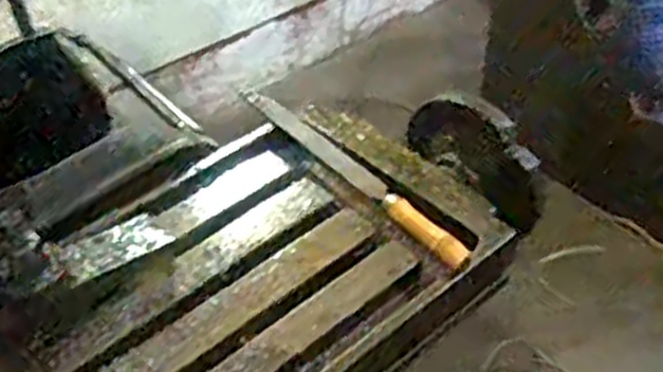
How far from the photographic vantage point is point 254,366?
542 mm

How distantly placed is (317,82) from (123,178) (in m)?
1.813

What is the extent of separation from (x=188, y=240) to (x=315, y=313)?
4.64 inches

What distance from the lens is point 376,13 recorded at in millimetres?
2670

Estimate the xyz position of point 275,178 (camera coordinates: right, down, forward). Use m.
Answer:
(-0.047, -0.006, 0.702)

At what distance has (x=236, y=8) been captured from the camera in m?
2.108

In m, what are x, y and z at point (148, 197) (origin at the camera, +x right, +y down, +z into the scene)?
(-0.143, 0.009, 0.654)

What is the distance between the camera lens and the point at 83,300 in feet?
1.839

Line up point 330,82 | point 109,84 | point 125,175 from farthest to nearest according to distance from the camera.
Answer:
point 330,82, point 109,84, point 125,175

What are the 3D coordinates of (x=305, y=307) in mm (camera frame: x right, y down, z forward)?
(-18, 83, 562)

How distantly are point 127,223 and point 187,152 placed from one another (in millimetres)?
110

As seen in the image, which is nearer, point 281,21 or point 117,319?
point 117,319

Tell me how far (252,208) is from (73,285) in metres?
0.155

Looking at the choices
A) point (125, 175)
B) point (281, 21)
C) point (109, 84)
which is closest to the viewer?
point (125, 175)

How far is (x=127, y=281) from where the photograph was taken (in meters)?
0.580

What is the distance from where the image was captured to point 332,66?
2.453 m

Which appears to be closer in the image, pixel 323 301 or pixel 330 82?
pixel 323 301

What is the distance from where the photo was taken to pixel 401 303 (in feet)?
1.980

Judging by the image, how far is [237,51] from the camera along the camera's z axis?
87.04 inches

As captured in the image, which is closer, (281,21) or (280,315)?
(280,315)

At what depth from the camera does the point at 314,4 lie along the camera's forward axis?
227.4 centimetres

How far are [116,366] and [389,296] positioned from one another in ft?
0.644

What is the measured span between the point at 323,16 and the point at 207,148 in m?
1.672
